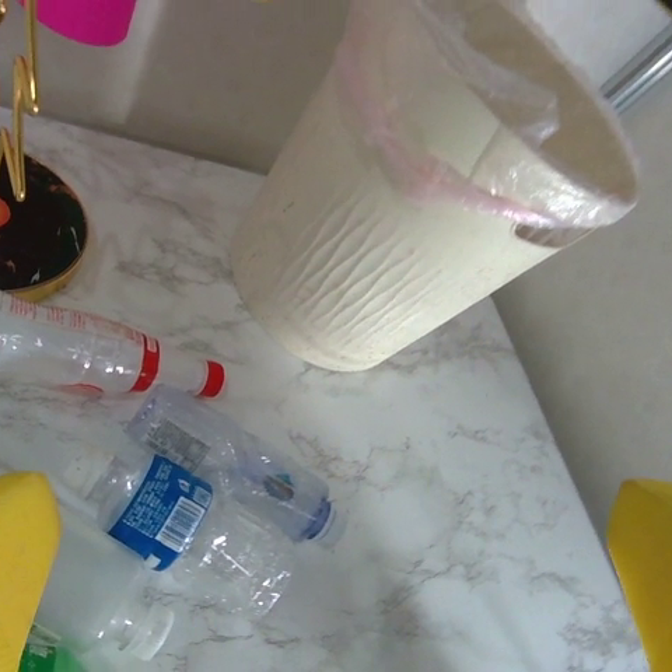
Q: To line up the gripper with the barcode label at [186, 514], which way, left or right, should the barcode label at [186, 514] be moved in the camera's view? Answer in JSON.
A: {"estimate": "right"}
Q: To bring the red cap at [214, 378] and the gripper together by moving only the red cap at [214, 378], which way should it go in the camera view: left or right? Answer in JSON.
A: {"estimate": "right"}
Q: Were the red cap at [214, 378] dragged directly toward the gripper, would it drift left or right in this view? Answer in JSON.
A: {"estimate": "right"}
